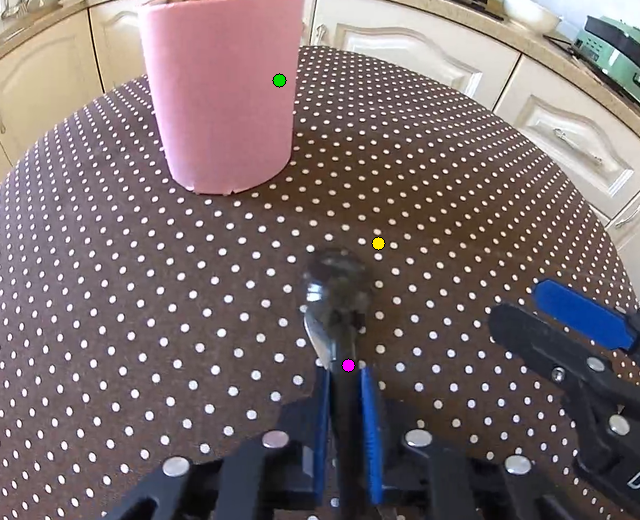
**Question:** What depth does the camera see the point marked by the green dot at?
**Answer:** 136mm.

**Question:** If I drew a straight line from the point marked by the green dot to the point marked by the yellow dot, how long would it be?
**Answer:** 96mm.

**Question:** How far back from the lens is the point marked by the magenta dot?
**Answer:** 118mm.

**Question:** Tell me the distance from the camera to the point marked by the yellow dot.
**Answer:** 165mm.

